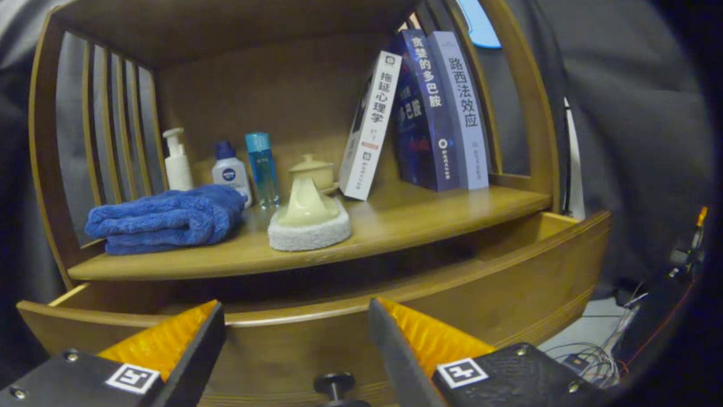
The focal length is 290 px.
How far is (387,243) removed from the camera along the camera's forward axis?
0.787 feet

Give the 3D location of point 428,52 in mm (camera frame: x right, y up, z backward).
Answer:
(107, 238, -353)

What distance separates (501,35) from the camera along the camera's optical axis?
254 millimetres

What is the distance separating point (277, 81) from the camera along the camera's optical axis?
0.521m

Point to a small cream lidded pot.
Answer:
(314, 172)

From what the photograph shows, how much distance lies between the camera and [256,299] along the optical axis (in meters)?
0.359

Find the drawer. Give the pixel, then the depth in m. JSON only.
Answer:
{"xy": [292, 348], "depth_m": 0.145}

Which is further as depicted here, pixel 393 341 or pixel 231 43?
pixel 231 43

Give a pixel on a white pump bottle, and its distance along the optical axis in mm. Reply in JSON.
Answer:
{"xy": [177, 162], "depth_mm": 434}

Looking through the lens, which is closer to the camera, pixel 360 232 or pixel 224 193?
pixel 360 232

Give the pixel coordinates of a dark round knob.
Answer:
(335, 395)

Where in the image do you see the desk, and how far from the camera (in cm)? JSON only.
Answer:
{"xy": [416, 223], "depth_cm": 27.6}

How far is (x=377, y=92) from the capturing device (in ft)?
1.272

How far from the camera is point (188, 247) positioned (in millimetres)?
267

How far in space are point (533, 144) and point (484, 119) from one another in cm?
10.0

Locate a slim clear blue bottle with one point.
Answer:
[260, 167]

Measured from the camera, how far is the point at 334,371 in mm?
151

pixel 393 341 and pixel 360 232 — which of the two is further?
pixel 360 232

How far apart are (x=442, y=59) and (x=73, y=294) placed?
54.4 cm

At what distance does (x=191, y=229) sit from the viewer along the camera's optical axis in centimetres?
25.7

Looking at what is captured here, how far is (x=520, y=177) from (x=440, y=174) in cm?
11.5

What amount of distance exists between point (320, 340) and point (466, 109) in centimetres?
34.8

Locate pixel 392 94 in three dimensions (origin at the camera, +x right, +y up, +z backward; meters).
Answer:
(0.051, 0.177, -0.390)
